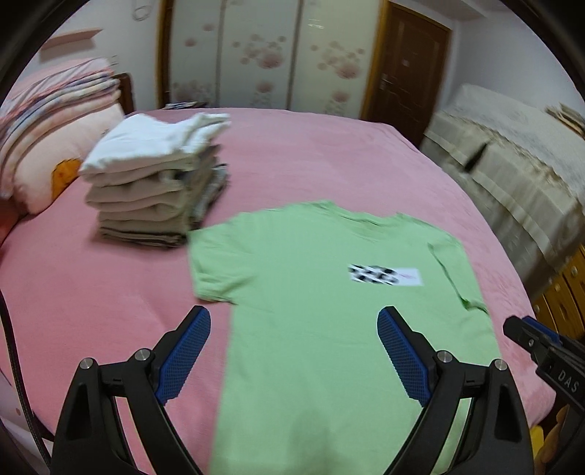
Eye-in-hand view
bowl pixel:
bowl not found
